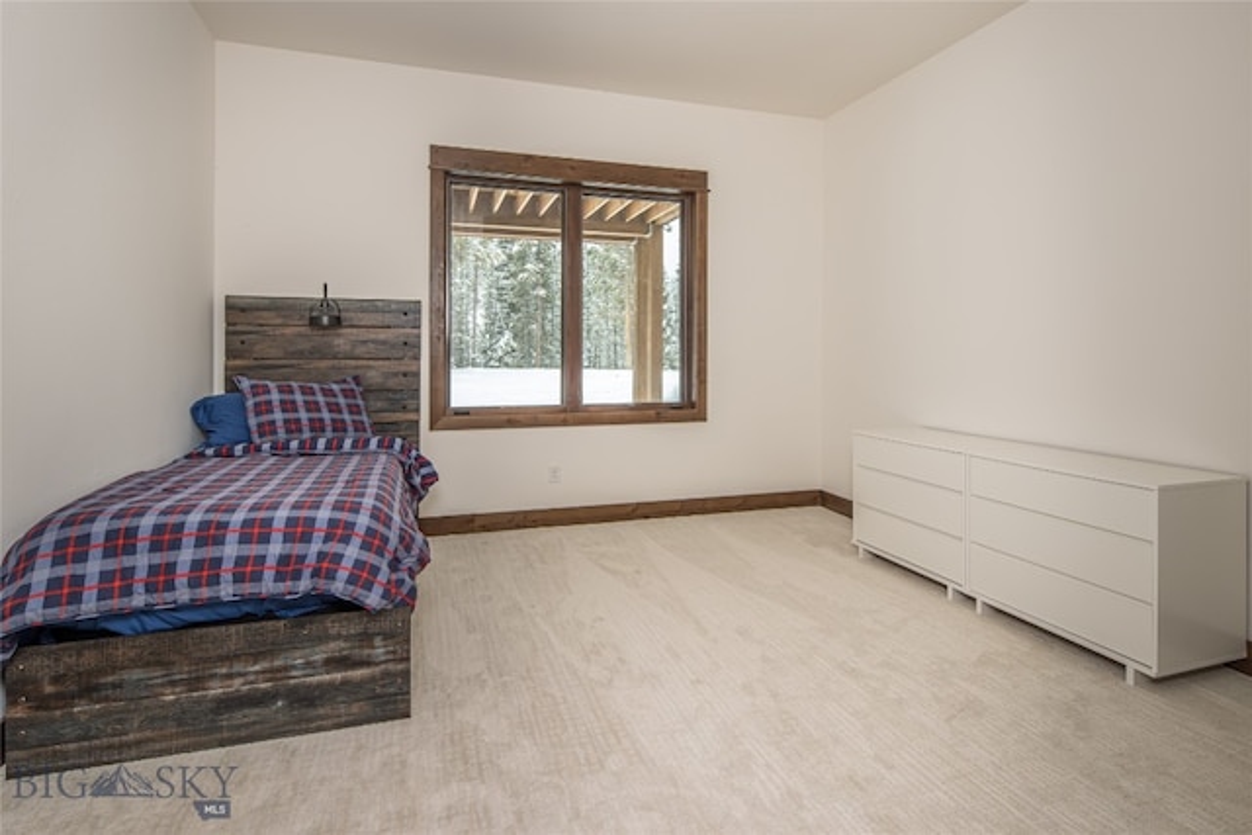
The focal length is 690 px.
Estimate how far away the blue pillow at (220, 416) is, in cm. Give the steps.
Edges: (192, 421), (246, 412)
Physical span ~ 26.2 cm
Span in pixels = sqrt((246 - 192)**2 + (421 - 412)**2) = 55 px
Distance from the camera = focal length * physical span / span in pixels = 690 * 26.2 / 55 = 328.7 cm
